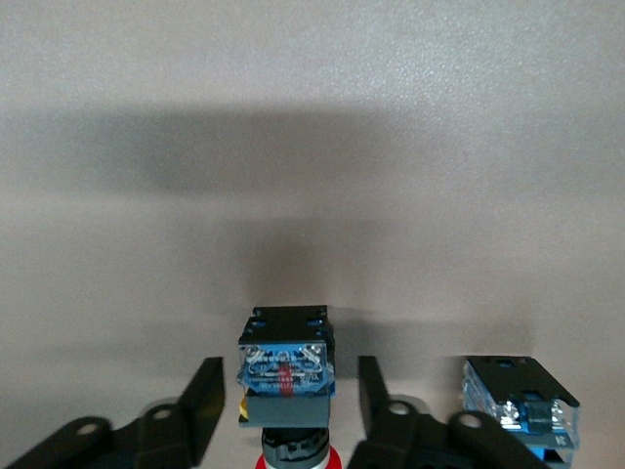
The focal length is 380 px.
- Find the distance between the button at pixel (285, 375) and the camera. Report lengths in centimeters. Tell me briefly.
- The camera is 13 centimeters from the button at pixel (285, 375).
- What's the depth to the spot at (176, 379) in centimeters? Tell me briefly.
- The spot at (176, 379) sits about 17 centimeters away.
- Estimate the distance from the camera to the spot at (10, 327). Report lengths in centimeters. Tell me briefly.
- About 17 centimeters from the camera.
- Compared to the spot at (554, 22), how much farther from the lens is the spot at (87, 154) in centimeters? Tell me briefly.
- About 2 centimeters.
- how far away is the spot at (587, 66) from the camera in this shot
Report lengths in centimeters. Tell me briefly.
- Estimated at 12 centimeters.
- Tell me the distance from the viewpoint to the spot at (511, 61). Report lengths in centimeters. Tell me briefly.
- Roughly 12 centimeters from the viewpoint.
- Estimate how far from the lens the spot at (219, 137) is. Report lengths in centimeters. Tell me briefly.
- Approximately 14 centimeters.
